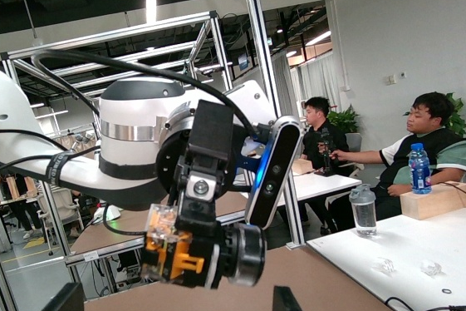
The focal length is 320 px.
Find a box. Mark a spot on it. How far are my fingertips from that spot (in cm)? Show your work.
Where the fingertips would meet: at (181, 292), depth ≈ 16.4 cm
Box: at (444, 199), depth ≈ 133.3 cm
Forward = object depth − fingertip depth = 133.3 − 16.4 = 116.9 cm
Right of the fingertips ≈ 102.6 cm
Down from the fingertips ≈ 4.0 cm
Straight-line distance = √(forward² + right² + down²) = √(116.9² + 102.6² + 4.0²) = 155.6 cm
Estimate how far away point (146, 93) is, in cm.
36.6
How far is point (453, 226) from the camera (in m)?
1.205
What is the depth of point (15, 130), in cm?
41.7
